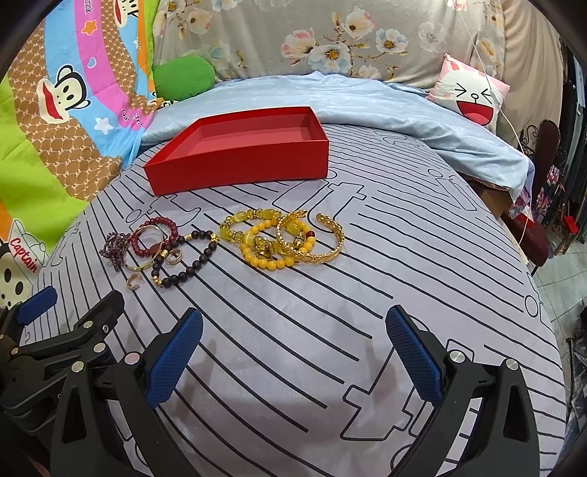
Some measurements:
1. If you measured from the camera, would the surface at x=438, y=124 or the surface at x=304, y=289 be closer?
A. the surface at x=304, y=289
B. the surface at x=438, y=124
A.
2. If you measured from the camera, would the surface at x=252, y=393 or the surface at x=179, y=206 be closer?
A. the surface at x=252, y=393
B. the surface at x=179, y=206
A.
3. If you measured from the camera, would the surface at x=338, y=81 or the surface at x=179, y=375 be closer?
A. the surface at x=338, y=81
B. the surface at x=179, y=375
B.
4. how far away is the surface at x=479, y=222 from the camera in this shot
A. 40.8 cm
B. 79.2 cm
C. 21.0 cm
C.
5. Estimate the distance that separates the surface at x=252, y=393 and the surface at x=179, y=206.
A. 10.7 cm
B. 47.3 cm
C. 5.1 cm
D. 22.5 cm
D.
